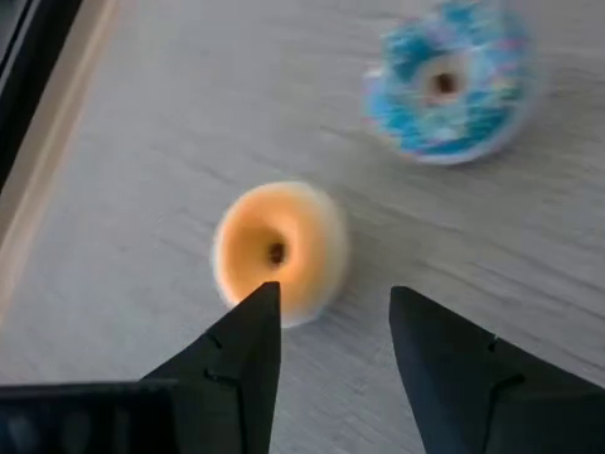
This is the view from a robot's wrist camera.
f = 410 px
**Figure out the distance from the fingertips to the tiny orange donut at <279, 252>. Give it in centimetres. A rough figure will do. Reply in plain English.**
The tiny orange donut at <279, 252> sits 3 centimetres from the gripper's fingertips.

